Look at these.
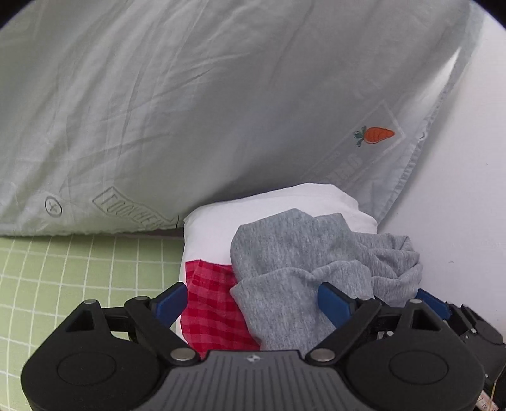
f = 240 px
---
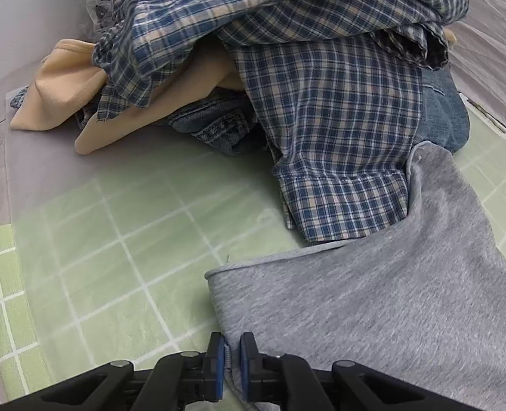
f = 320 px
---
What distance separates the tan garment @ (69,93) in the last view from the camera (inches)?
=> 8.9
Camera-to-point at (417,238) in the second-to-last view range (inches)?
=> 11.0
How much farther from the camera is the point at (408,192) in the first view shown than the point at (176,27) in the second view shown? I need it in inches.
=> 7.6
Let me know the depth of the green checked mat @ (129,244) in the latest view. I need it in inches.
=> 7.6
